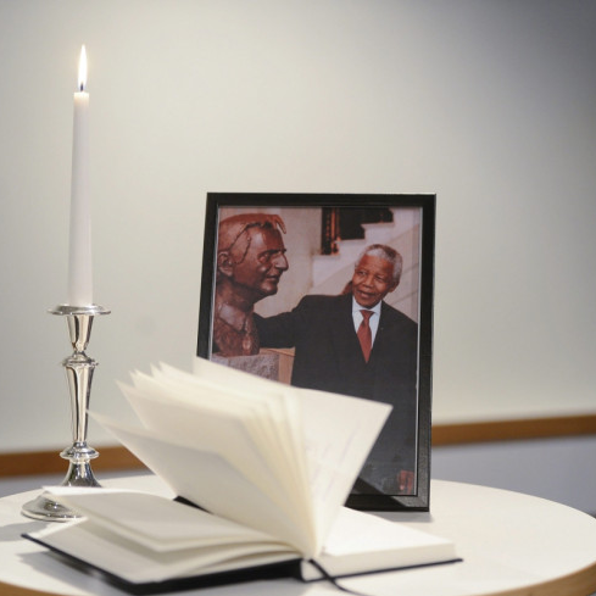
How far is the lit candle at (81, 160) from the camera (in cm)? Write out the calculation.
Endpoints: (81, 45), (80, 306)
Actual size ≈ 24.3 cm
Size in pixels = √((81 − 80)² + (306 − 45)²) = 261 px
Focal length ≈ 1040 px
Distance from the camera = focal length × actual size ÷ size in pixels = 1040 × 24.3 ÷ 261 = 96.8 cm
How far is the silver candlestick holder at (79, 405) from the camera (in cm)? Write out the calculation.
Endpoints: (87, 305), (57, 521)
Actual size ≈ 20.9 cm
Size in pixels = √((87 − 57)² + (521 − 305)²) = 218 px
Distance from the camera = focal length × actual size ÷ size in pixels = 1040 × 20.9 ÷ 218 = 99.7 cm
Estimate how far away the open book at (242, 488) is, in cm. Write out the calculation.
Endpoints: (58, 552), (429, 533)
Actual size ≈ 27.6 cm
Size in pixels = √((429 − 58)² + (552 − 533)²) = 371 px
Distance from the camera = focal length × actual size ÷ size in pixels = 1040 × 27.6 ÷ 371 = 77.4 cm
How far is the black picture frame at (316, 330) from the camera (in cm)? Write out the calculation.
Endpoints: (353, 194), (353, 508)
Actual size ≈ 31.6 cm
Size in pixels = 508 − 194 = 314 px
Distance from the camera = focal length × actual size ÷ size in pixels = 1040 × 31.6 ÷ 314 = 104.7 cm
